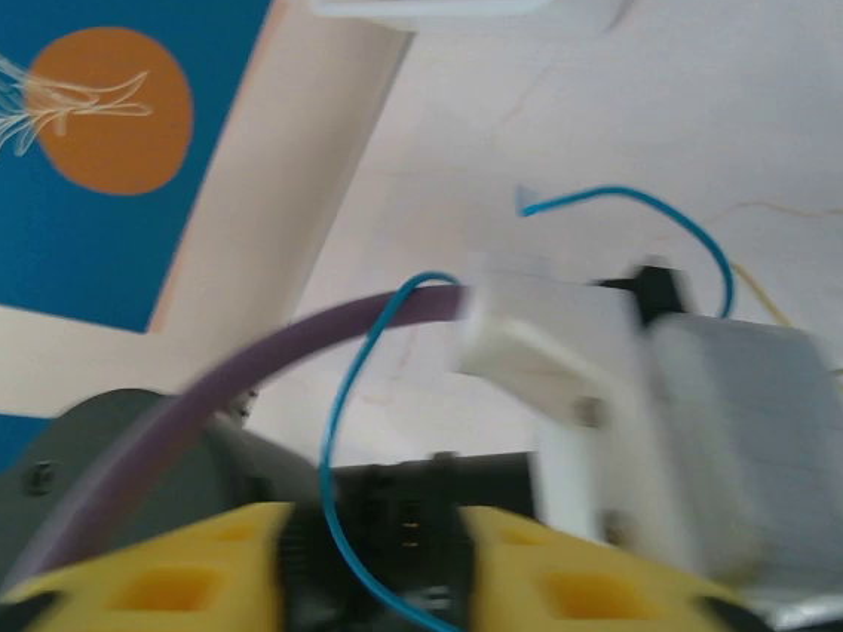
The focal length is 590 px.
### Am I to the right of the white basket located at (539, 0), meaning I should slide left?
No

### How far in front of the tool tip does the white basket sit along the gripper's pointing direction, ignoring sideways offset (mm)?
362 mm

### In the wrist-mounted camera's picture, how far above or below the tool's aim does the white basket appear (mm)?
Up 91 mm

